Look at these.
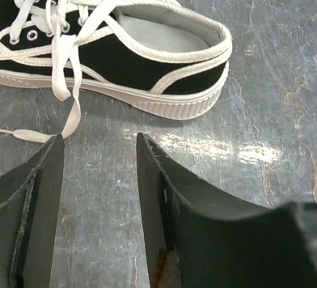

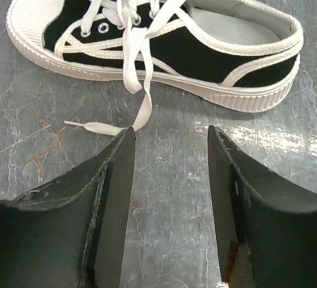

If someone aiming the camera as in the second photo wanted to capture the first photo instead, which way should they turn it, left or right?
Right

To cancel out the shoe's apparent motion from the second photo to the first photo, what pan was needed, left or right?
Left

